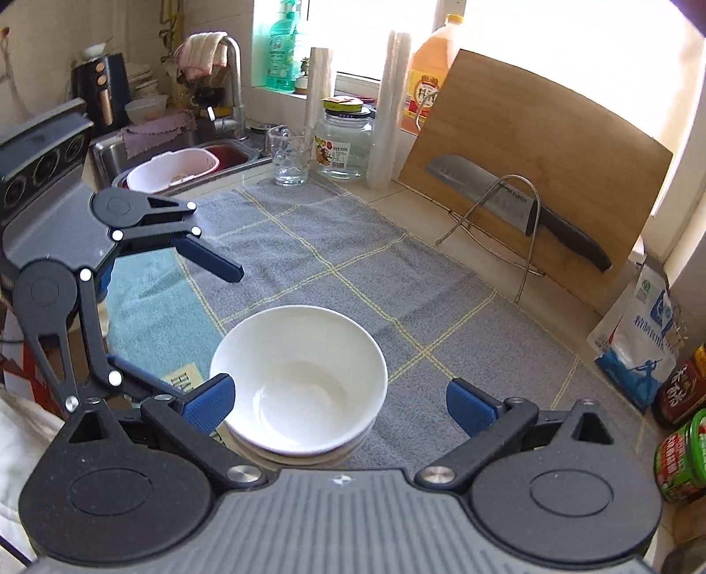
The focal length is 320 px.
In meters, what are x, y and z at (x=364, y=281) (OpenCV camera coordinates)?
(0.028, -0.025, 0.408)

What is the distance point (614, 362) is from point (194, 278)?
1.834ft

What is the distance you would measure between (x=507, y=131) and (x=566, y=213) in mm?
141

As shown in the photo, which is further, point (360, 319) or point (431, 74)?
point (431, 74)

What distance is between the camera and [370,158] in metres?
0.565

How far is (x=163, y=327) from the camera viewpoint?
32.6 cm

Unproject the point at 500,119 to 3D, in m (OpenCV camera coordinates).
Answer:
(0.228, -0.261, 0.378)

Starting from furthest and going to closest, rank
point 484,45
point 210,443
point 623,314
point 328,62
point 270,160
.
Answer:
point 270,160
point 328,62
point 484,45
point 623,314
point 210,443

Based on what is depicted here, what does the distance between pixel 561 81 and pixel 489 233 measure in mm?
360

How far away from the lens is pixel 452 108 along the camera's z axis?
42.1cm

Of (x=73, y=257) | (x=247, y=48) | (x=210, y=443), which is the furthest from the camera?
(x=247, y=48)

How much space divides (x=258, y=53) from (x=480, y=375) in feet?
3.258

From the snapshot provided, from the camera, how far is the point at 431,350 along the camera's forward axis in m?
0.342

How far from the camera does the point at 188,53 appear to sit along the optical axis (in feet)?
1.900

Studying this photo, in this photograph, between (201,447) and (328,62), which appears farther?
(328,62)

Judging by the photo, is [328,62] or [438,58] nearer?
[438,58]

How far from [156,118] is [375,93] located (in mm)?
809

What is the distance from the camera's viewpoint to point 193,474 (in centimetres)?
5.2

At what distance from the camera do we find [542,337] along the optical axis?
0.369 m

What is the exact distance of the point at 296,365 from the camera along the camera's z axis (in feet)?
0.794

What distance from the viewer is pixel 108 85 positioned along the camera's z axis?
737 mm

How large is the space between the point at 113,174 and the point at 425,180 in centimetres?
97.3

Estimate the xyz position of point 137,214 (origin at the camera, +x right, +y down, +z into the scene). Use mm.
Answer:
(-144, -62, 195)
